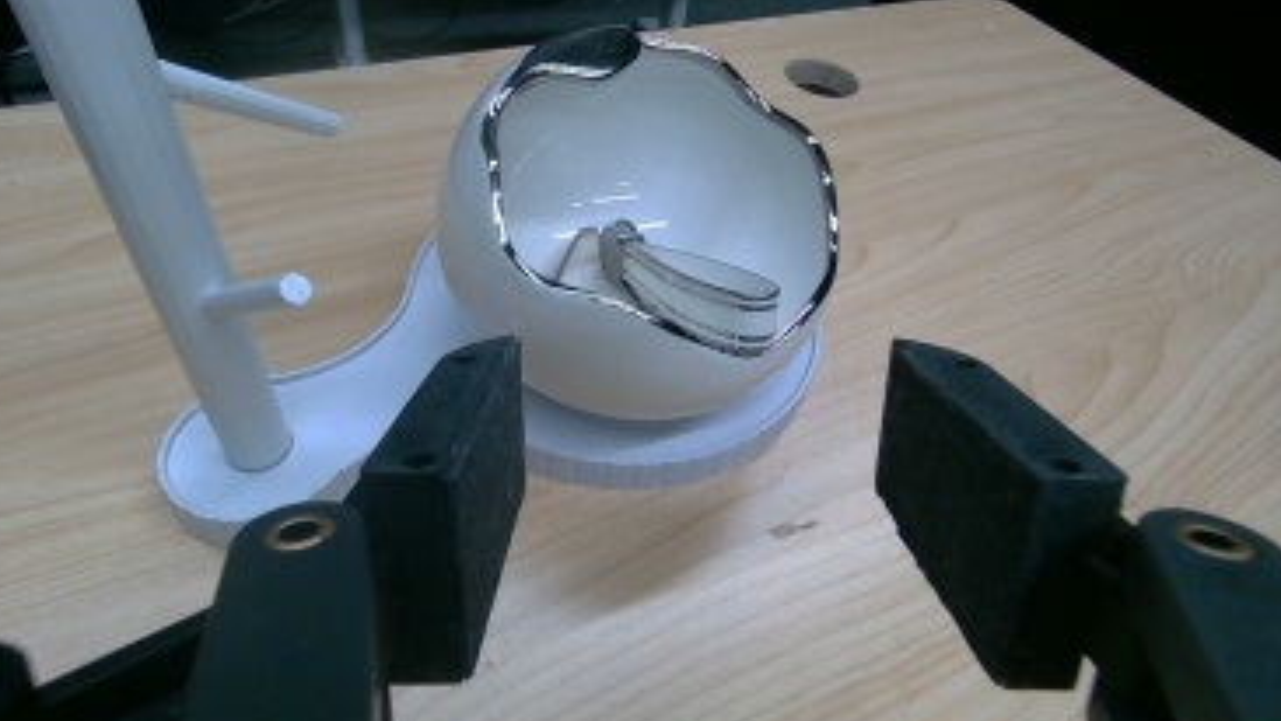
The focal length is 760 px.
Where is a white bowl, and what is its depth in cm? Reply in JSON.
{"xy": [617, 131], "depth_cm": 28.8}
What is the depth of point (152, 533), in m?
0.23
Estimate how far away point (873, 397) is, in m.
0.31
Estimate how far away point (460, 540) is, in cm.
7.2
